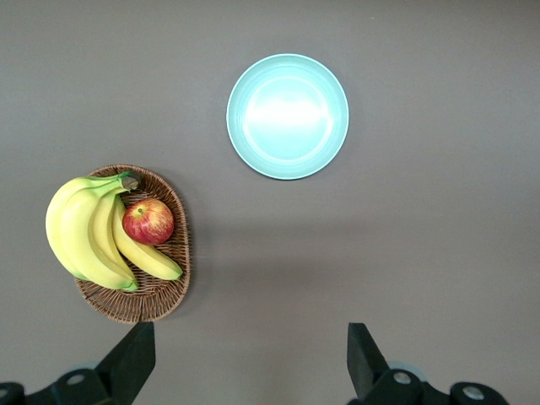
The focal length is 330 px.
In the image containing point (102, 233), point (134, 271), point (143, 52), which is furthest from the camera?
point (134, 271)

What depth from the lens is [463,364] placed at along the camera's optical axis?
0.615m

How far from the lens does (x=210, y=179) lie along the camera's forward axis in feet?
1.858

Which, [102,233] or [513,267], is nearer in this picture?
[102,233]

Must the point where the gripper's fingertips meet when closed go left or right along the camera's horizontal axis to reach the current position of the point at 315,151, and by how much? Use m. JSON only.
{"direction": "right", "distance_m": 0.081}

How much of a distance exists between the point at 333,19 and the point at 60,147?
50.8cm

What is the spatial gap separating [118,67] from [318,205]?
409 mm

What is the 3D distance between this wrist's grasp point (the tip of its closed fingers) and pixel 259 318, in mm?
463

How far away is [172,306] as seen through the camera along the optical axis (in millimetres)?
568

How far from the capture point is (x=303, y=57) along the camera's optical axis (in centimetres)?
51.3

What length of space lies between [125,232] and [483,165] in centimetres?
60.9

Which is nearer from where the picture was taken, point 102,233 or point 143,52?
point 102,233

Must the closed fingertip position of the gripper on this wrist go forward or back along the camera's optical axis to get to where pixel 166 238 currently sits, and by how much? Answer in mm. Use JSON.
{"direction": "forward", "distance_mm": 368}

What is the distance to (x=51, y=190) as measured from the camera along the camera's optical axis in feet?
1.871

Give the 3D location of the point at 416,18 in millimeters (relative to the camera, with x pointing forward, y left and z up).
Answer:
(527, -234, 306)

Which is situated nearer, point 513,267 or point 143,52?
point 143,52

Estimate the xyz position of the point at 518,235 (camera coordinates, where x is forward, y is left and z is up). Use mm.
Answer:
(579, -439, -53)

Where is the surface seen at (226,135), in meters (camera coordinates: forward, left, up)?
(0.555, 0.078, 0.120)

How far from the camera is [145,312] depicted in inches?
22.66

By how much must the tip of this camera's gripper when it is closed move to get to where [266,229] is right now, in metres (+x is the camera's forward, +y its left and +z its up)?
(0.415, 0.001, 0.020)

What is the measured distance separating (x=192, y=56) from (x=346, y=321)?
1.757 ft

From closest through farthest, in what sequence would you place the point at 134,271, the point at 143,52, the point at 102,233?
the point at 102,233 → the point at 143,52 → the point at 134,271

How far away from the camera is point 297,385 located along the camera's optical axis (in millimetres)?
623

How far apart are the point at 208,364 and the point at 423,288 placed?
0.426m

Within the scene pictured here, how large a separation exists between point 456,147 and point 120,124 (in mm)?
576

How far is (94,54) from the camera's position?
1.760 ft

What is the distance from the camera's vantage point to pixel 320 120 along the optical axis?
1.777 ft
